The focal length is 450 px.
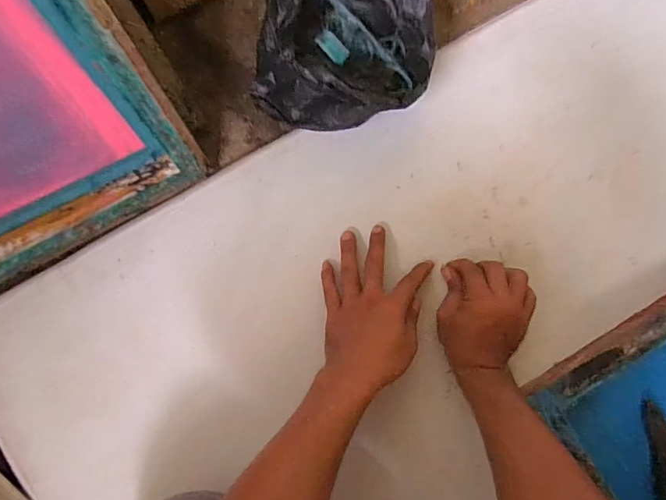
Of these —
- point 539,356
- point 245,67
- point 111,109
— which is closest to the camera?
point 111,109

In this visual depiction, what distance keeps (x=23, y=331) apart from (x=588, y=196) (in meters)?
0.66

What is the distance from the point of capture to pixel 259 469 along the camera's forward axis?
0.36 meters

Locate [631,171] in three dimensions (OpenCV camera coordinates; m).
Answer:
(0.377, -0.099, 0.539)

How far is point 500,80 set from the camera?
1.773ft

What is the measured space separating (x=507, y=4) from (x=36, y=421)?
750 mm

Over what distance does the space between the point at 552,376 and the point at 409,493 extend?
20.4 cm

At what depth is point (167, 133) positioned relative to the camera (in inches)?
18.35

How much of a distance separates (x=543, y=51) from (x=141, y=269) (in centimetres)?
54.7

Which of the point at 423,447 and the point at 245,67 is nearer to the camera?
the point at 423,447

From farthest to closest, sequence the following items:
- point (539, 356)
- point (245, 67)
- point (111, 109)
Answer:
point (245, 67) → point (539, 356) → point (111, 109)

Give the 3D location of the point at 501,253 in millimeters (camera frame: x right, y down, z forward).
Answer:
(203, 3, 522)

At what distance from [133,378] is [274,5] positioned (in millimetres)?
429

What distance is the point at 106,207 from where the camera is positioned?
50.9 centimetres

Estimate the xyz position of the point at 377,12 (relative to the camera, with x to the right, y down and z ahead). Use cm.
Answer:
(5.0, -25.8, 48.8)

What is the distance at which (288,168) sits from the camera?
533mm

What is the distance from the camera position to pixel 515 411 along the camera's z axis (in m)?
0.43

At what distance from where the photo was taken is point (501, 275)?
469 millimetres

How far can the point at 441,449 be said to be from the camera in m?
0.49

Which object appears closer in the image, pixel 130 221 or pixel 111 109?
pixel 111 109

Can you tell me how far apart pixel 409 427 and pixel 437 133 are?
346 mm

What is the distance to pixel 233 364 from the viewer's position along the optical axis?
0.49m

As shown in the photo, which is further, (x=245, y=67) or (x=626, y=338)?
(x=245, y=67)
